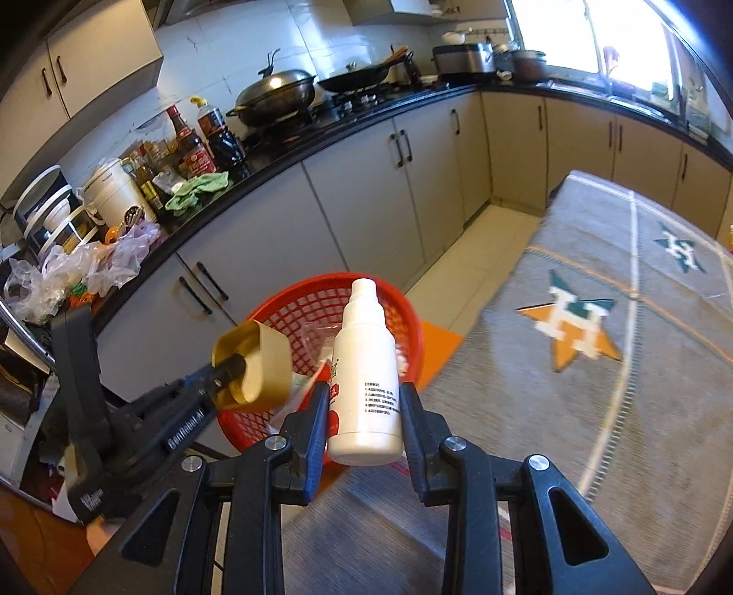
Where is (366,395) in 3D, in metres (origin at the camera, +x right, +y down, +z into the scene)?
(0.002, 0.030, 0.104)

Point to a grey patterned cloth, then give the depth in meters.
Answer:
[596, 343], 0.169 meters

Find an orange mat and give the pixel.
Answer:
(435, 348)

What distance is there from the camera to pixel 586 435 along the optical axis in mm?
133

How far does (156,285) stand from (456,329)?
1018 millimetres

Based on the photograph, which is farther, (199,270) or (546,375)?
(199,270)

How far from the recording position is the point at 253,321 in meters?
0.200

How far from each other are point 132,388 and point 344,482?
700mm

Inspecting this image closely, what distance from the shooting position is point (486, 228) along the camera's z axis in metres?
1.399

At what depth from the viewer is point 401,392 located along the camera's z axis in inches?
4.36

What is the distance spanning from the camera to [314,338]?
0.291 metres

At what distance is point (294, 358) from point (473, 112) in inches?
55.93

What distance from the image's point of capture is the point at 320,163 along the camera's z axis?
68.7 cm

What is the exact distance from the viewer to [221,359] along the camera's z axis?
21.2 centimetres

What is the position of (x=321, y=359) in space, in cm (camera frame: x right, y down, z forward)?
(-3.9, 4.2, 26.8)

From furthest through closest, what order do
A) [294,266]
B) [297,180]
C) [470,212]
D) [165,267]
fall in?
[470,212] → [294,266] → [297,180] → [165,267]

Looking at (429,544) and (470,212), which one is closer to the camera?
(429,544)

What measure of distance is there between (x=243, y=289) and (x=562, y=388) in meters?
0.709

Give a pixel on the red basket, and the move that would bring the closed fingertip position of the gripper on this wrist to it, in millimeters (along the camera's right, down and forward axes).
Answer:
(403, 321), offset (36, -32, 113)

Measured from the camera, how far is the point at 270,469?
6.8cm

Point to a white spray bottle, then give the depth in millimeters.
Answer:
(367,380), 108 millimeters
